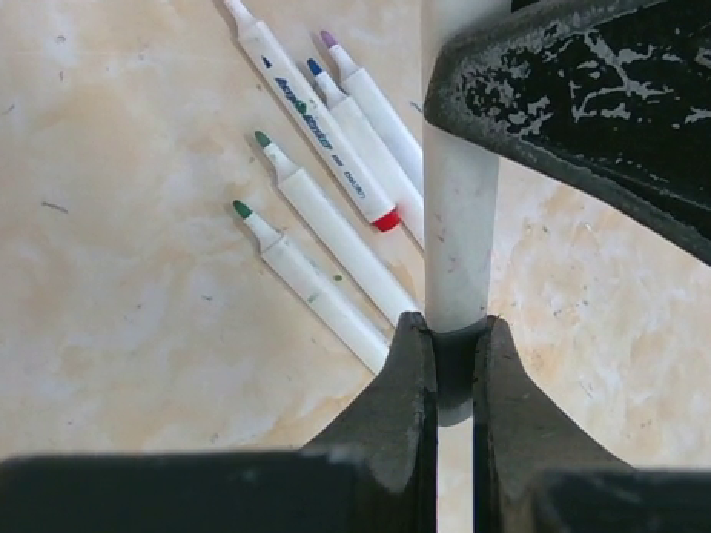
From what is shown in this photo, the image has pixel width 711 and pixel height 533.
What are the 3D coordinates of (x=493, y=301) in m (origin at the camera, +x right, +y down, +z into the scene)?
(0.063, 0.016, 0.296)

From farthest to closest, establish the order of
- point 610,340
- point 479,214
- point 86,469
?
point 610,340 > point 479,214 > point 86,469

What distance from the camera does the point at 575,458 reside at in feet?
0.25

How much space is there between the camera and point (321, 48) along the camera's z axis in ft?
0.90

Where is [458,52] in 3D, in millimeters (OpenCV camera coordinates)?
(14, -29, 88)

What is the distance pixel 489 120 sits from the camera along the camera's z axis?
91mm

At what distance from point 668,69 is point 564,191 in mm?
256

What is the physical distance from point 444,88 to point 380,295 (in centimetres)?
17.6

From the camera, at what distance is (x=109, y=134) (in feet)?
0.77

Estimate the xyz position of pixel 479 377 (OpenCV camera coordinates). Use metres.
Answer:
(0.020, 0.018, 0.105)

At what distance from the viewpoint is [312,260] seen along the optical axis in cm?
25.7

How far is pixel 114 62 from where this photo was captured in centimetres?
23.8

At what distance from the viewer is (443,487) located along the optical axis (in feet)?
0.21

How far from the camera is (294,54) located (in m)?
0.27

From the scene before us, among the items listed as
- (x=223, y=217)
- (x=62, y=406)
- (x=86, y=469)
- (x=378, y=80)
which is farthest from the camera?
(x=378, y=80)

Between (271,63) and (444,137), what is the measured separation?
0.17 meters

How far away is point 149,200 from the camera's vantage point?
23.7 cm

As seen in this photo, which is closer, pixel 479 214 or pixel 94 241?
pixel 479 214

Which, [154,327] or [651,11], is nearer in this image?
[651,11]

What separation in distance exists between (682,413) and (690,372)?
2.4 centimetres

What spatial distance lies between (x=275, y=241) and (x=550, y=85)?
0.560ft

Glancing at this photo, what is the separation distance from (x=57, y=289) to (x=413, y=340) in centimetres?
14.2

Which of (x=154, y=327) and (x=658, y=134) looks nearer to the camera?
(x=658, y=134)
